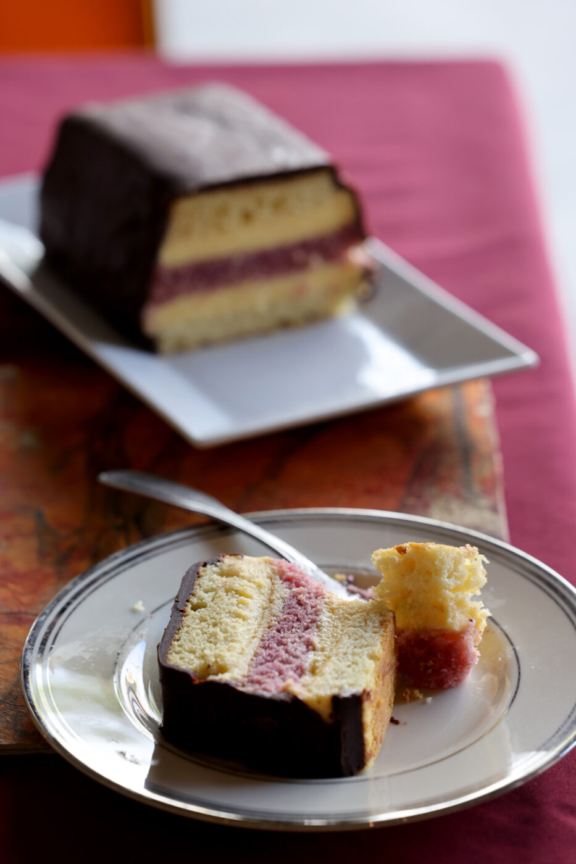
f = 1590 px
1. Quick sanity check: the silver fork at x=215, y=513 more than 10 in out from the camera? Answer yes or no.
Yes.
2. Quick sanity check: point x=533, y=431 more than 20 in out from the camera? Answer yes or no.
Yes.
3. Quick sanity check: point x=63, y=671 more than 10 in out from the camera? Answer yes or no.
Yes.
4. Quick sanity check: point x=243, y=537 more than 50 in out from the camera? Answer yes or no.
No.
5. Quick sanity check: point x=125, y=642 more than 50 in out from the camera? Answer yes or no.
No.
